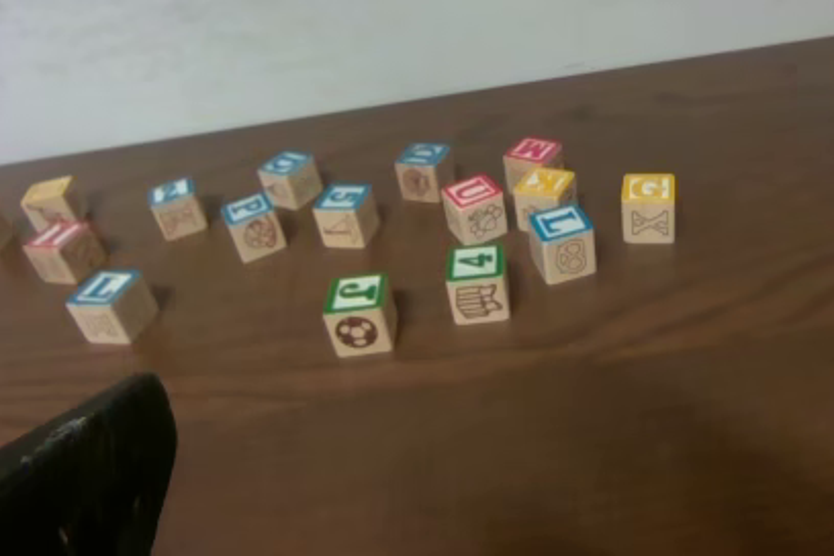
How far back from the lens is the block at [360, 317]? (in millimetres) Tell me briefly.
The z-distance from the camera to the block at [360, 317] is 332 mm.
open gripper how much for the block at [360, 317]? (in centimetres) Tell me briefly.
The physical width of the block at [360, 317] comes out to 3.5 cm.
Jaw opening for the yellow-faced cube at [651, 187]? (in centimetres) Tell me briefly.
The true width of the yellow-faced cube at [651, 187] is 3.0 cm.
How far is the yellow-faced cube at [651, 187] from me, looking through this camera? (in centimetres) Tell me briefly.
From the lens, the yellow-faced cube at [651, 187] is about 39.1 cm away.
